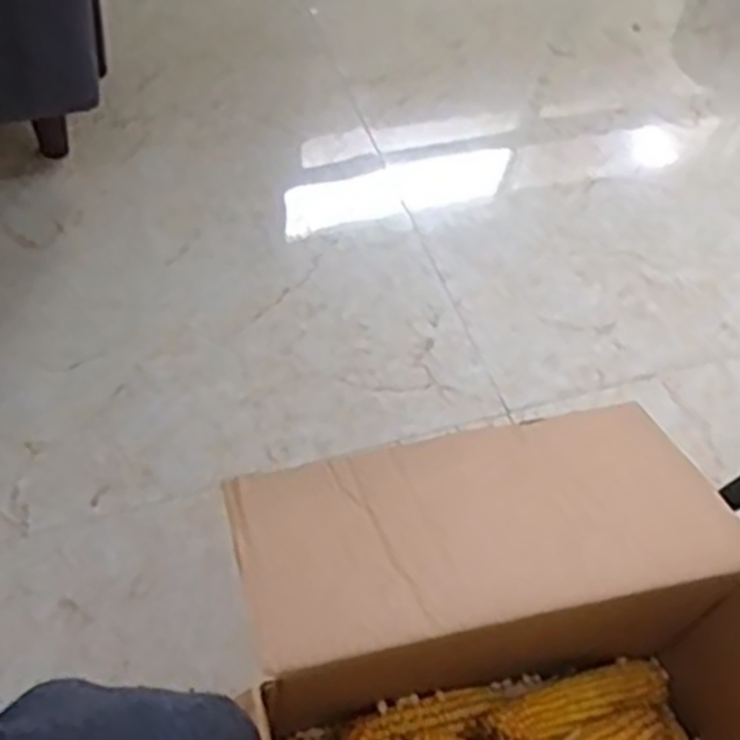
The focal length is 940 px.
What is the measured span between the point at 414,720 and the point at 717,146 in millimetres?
1021

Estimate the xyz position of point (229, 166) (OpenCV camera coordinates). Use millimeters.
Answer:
(-195, -281, 1301)

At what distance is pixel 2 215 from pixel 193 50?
41.2 centimetres

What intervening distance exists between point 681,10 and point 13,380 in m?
1.275

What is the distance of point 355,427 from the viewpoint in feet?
3.521

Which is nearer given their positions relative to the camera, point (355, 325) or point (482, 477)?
point (482, 477)

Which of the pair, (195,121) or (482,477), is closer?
(482,477)

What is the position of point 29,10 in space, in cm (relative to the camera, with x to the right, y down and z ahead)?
(-34.7, -36.6, 95.0)

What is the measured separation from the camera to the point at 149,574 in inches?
38.02

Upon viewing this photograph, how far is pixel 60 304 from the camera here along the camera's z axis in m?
1.131

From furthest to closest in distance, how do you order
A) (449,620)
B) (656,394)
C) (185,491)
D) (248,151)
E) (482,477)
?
(248,151) > (656,394) > (185,491) > (482,477) > (449,620)

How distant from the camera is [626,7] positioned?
1621 mm

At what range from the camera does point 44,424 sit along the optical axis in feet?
3.399

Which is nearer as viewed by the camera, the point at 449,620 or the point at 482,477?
the point at 449,620

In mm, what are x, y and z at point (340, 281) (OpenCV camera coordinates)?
(-39, -116, 1236)

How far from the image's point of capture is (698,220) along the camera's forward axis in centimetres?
135.5

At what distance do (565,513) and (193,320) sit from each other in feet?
1.863

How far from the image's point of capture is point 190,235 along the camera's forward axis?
1229mm

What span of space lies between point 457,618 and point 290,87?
96.7 cm

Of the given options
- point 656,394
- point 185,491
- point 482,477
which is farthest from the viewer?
point 656,394

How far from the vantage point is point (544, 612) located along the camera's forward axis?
684 mm

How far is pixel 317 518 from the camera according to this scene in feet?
2.358

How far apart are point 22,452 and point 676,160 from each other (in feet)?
3.250
